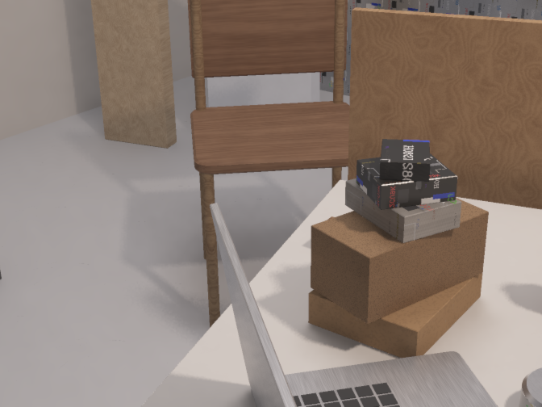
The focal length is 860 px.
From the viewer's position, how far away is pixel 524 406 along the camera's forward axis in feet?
2.78

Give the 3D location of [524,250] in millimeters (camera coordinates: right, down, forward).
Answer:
(348, 65, 1183)

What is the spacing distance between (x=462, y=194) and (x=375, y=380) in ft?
1.96

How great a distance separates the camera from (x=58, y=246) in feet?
8.58

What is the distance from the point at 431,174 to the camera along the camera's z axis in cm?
95.3

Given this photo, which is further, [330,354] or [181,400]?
[330,354]

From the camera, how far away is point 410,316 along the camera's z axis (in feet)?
3.14

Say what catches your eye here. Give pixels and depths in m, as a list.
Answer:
- box [405, 160]: 0.932 m

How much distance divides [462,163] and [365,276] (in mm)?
544

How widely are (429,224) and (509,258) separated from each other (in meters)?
0.27

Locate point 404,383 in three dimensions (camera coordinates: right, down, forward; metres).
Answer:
(0.139, 0.188, 0.895)

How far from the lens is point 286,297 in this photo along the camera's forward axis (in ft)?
3.54

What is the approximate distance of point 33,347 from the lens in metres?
2.12

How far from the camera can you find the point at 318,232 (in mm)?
973

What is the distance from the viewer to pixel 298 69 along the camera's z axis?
7.639 feet

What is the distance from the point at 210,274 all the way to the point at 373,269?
1.23m

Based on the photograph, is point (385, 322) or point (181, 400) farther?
point (385, 322)
